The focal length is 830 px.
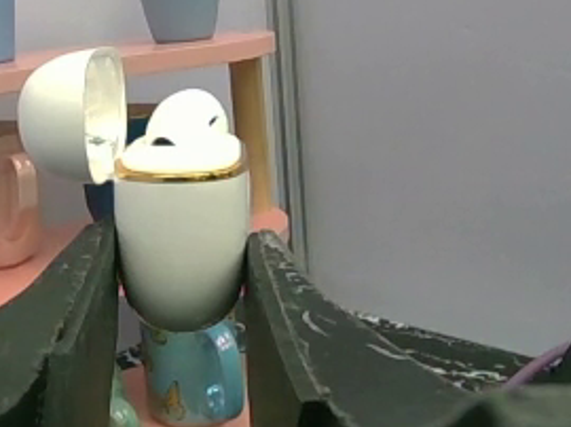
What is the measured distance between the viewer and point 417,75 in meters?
0.97

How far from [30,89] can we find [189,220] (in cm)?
3.4

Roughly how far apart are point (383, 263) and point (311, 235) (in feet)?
0.39

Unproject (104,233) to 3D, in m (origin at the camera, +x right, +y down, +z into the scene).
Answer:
(-0.030, 0.003, 0.135)

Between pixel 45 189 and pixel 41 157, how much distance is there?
0.72 meters

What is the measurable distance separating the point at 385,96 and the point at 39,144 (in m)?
0.90

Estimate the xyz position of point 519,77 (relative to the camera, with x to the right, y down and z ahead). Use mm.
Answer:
(243, -145, 889)

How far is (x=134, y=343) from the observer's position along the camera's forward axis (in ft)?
3.17

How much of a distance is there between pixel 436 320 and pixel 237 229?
36.43 inches

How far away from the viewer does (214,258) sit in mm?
131

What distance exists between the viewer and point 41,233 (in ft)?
2.20

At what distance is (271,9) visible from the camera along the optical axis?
1.06m

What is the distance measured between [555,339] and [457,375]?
0.14 metres

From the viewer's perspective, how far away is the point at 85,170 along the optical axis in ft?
0.42

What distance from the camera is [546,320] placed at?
940 millimetres

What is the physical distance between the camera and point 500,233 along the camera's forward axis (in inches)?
37.38

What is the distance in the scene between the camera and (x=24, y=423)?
6.4cm

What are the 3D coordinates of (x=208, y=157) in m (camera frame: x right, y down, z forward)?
(-0.012, -0.009, 0.129)
